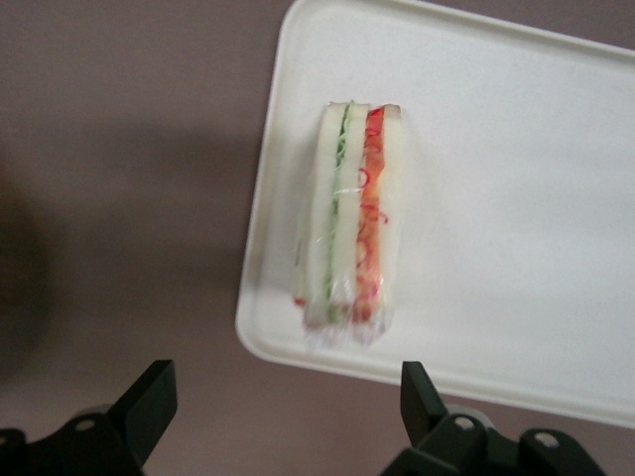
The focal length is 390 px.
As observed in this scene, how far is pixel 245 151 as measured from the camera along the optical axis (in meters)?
0.268

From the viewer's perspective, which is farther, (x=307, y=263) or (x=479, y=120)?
(x=479, y=120)

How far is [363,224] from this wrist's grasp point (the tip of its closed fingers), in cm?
8.1

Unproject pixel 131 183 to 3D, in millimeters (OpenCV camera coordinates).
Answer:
(-137, -43, 278)

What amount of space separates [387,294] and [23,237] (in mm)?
281

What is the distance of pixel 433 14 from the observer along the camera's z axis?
0.778 ft

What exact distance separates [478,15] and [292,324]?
0.251 m

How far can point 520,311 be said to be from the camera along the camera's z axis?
0.993ft

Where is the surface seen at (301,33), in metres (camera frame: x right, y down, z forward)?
(-0.012, -0.132, 0.241)

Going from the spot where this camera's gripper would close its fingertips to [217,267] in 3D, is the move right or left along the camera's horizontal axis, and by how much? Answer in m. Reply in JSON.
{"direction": "left", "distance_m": 0.067}

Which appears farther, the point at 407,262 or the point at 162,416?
the point at 407,262

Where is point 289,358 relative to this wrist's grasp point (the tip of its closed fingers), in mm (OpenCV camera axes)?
(-13, 43, 154)

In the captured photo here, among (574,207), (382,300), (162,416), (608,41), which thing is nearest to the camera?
(162,416)

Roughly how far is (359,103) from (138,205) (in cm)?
17.5

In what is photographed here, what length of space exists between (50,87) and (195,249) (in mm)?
144

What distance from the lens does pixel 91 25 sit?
0.803ft

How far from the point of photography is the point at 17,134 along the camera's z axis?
268mm

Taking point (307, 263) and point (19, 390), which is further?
point (19, 390)

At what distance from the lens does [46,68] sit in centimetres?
25.4

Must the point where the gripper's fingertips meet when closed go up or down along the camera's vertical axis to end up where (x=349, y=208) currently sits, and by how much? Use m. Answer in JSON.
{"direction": "up", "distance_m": 0.071}

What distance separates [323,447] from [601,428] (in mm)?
247

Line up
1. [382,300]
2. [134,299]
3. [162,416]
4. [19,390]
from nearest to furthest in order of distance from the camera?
1. [162,416]
2. [382,300]
3. [134,299]
4. [19,390]

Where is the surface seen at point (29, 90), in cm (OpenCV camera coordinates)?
(-19.6, -10.3, 25.9)

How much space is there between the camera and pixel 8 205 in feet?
0.937

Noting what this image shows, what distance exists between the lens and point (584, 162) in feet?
0.866

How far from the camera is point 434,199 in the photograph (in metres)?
0.275

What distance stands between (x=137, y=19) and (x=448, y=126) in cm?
21.3
